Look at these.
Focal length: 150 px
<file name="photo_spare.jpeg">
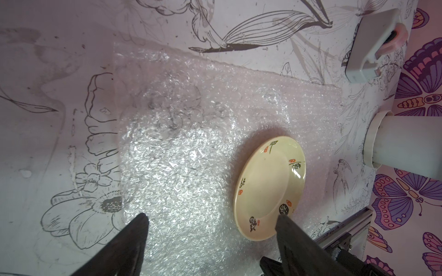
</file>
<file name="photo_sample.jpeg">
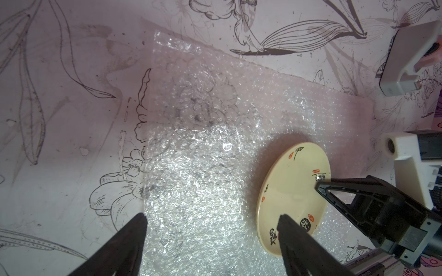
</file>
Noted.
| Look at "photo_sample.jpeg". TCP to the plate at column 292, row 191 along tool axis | 10.9 cm. |
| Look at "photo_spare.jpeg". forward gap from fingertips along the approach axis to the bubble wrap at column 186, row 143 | 8.5 cm. |
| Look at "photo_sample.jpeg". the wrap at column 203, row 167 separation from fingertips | 7.8 cm. |
